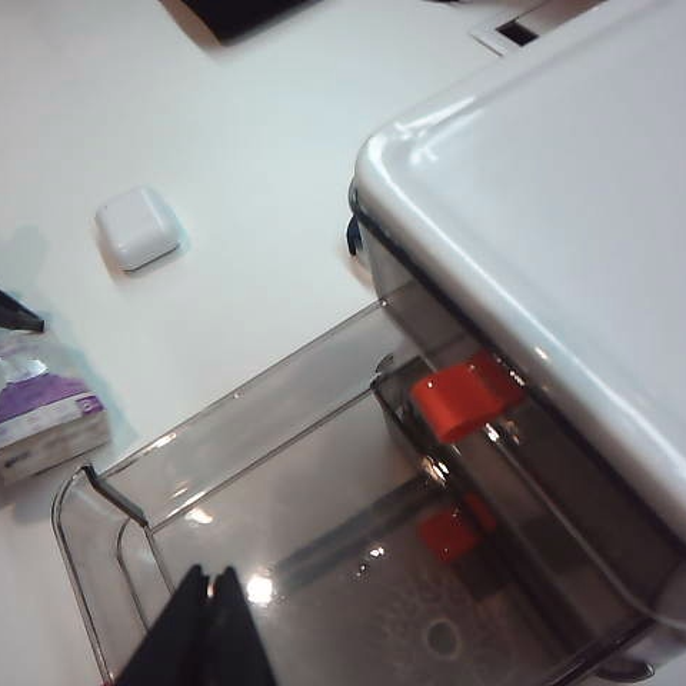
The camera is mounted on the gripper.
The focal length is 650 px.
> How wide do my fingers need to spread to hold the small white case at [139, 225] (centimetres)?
4.2 cm
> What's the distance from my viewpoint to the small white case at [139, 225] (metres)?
0.388 m
